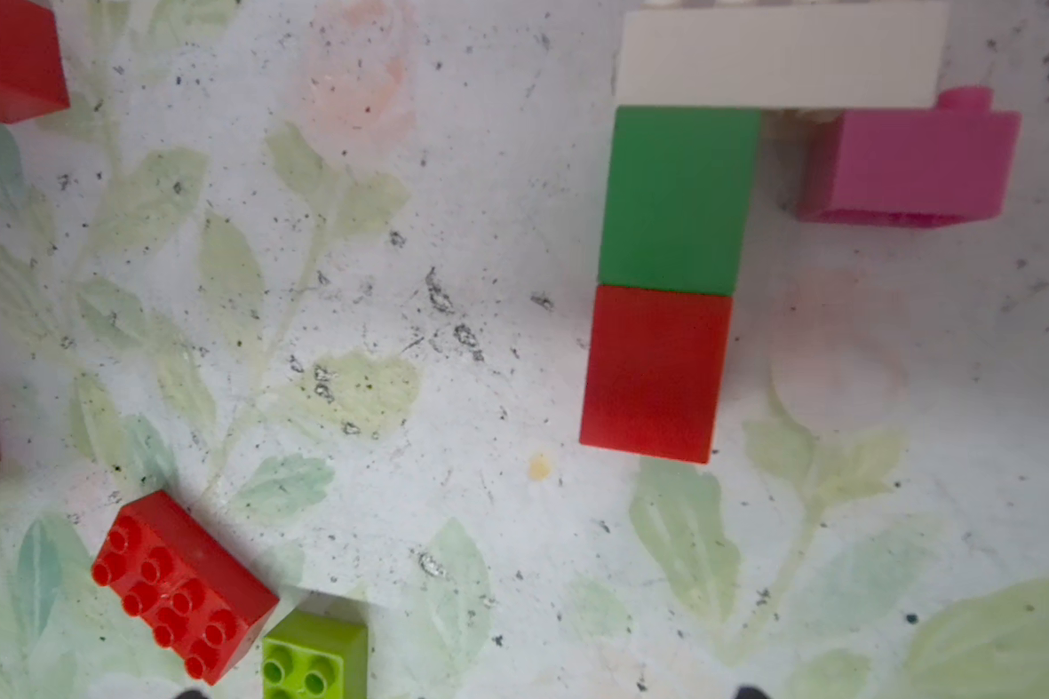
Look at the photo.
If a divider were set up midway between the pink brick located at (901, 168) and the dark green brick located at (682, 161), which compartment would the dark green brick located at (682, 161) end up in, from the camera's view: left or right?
Left
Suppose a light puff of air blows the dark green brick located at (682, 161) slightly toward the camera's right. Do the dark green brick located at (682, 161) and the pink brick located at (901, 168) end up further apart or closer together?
Closer together
